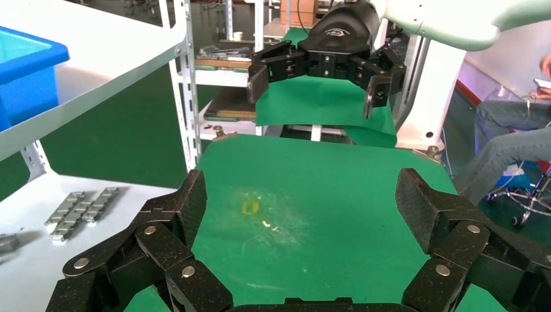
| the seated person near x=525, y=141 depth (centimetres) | 136 |
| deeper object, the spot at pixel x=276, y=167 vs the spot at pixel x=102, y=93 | spot at pixel x=276, y=167 |
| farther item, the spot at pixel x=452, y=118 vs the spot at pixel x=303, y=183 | spot at pixel x=452, y=118 |
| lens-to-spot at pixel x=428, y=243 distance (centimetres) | 13 |
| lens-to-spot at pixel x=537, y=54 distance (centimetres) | 219 |
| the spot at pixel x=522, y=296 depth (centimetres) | 10 |
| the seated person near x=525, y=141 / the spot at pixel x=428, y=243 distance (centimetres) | 165 |
